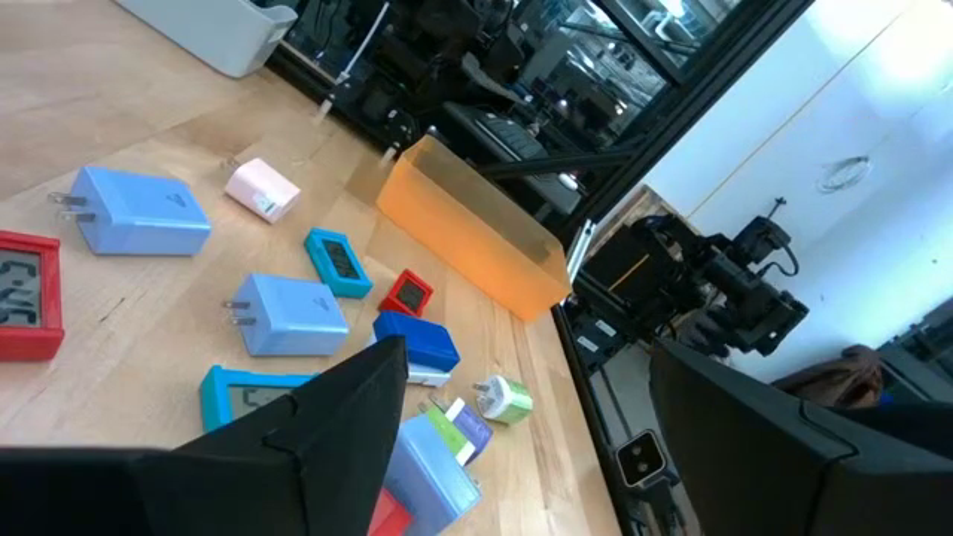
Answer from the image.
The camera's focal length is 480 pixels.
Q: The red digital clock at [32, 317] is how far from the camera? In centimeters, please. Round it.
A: Roughly 20 centimetres
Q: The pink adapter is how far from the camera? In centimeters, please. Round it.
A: Roughly 37 centimetres
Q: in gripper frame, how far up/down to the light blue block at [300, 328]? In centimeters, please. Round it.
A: Down 7 centimetres
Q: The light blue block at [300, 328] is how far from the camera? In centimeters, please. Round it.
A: Roughly 29 centimetres
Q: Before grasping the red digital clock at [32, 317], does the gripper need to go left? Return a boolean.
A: True
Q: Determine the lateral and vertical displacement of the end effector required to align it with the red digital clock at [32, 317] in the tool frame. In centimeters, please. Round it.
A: Left 20 centimetres, down 3 centimetres
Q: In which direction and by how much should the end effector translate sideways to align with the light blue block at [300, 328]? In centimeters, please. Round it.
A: Left 12 centimetres
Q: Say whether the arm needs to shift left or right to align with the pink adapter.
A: Left
